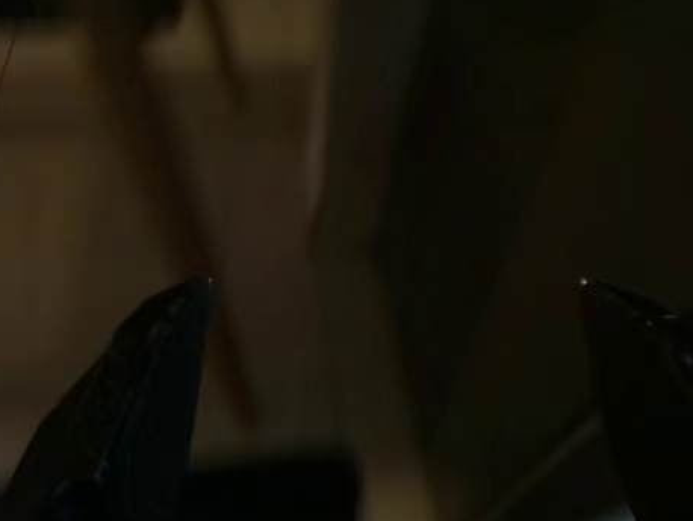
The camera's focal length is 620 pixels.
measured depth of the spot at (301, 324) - 90.3 cm.
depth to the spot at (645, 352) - 8.7 cm.
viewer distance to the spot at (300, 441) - 82.7 cm.
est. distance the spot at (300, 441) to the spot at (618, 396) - 77.3 cm.
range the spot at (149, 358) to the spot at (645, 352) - 6.9 cm.
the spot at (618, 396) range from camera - 9.3 cm.
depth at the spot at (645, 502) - 8.5 cm.
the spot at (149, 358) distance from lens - 8.2 cm.
